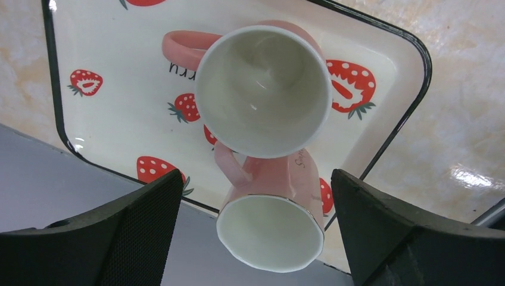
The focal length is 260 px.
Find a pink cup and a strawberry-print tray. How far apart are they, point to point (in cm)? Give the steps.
Pink cup: pixel (270, 232), depth ≈ 22.4 cm
Strawberry-print tray: pixel (132, 129), depth ≈ 30.9 cm
Gap across the image ≈ 18.8 cm
Depth gap = 30.9 − 22.4 = 8.5 cm
Total distance = √(gap across the image² + depth gap²) = √(18.8² + 8.5²) = 20.6 cm
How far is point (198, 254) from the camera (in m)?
0.368
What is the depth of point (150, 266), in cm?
10.4
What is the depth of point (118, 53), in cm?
26.5
